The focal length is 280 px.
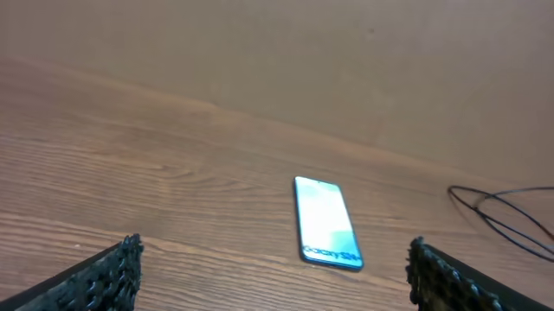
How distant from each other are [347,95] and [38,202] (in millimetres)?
545

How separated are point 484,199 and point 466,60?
29.9cm

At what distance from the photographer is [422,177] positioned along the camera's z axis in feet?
1.965

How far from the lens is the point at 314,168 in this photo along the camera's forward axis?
1.628ft

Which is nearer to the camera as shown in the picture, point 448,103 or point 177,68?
point 177,68

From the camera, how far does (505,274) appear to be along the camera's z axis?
399 millimetres

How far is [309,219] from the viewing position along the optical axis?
0.364 metres

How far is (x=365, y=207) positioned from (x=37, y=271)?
395mm

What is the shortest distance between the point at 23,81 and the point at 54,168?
25.3 cm

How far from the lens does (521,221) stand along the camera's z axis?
21.93 inches

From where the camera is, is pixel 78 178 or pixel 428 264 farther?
pixel 78 178

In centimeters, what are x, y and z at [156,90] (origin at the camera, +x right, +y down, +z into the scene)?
(-25.0, -13.6, 57.6)

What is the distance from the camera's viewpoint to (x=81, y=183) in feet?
1.034

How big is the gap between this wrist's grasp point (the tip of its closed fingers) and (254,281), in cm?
20.2

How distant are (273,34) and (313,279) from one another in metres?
0.446

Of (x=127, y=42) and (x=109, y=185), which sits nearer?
(x=109, y=185)

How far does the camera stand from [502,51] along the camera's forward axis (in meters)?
0.578

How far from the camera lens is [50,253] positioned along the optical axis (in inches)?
9.47

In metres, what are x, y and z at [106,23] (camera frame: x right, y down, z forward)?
(-0.322, -0.249, 0.522)

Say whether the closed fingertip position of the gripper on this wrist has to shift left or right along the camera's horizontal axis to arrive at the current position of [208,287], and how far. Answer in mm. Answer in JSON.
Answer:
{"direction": "left", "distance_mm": 63}

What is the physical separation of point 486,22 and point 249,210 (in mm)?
590

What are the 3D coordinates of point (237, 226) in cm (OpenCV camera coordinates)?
(-4.7, 8.3, 32.9)

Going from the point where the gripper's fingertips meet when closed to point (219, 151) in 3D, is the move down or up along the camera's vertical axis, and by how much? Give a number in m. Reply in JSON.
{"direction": "up", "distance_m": 0.041}

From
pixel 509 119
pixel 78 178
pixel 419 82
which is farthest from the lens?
pixel 509 119

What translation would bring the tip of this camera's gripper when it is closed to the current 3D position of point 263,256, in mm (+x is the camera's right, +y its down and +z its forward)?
(-14, 75, 208)

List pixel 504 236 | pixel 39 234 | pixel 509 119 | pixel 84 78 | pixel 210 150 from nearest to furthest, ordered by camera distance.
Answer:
pixel 39 234, pixel 210 150, pixel 504 236, pixel 84 78, pixel 509 119

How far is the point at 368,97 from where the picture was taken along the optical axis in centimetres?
61.6
